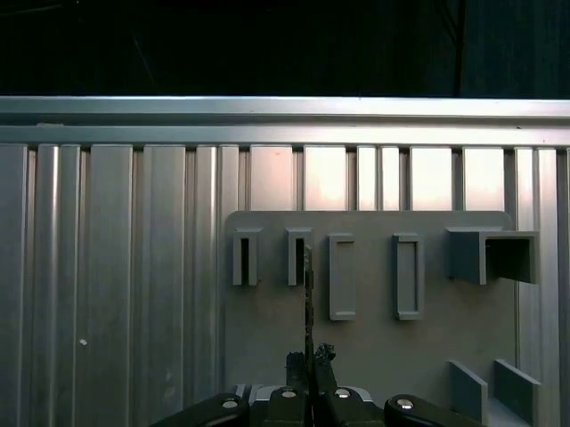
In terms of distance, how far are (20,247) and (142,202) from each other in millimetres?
94

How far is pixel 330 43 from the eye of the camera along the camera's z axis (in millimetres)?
1066

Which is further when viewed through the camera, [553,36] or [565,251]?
[553,36]

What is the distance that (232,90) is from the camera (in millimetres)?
1060

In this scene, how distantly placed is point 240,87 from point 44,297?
0.924 metres

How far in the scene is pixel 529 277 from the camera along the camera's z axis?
0.713ft

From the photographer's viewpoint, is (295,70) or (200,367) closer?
(200,367)

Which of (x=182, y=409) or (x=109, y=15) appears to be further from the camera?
(x=109, y=15)

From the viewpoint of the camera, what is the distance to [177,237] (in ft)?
0.847

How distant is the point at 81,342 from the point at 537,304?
13.19 inches

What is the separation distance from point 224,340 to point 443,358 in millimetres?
157

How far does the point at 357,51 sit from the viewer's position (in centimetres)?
106.5

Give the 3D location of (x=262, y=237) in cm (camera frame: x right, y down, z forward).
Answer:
(-1.5, 1.3, 25.2)

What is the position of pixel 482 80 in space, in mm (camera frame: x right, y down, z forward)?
(609, -423, 1072)

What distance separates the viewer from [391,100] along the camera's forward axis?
0.851 ft

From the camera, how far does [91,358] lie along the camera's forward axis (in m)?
0.255

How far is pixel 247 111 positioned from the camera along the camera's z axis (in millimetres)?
258

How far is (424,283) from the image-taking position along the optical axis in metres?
0.251

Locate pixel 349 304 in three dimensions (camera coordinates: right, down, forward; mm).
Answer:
(45, 59, 242)

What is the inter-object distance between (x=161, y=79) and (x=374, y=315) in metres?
1.044

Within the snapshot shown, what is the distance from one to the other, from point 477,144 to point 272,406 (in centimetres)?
24.0
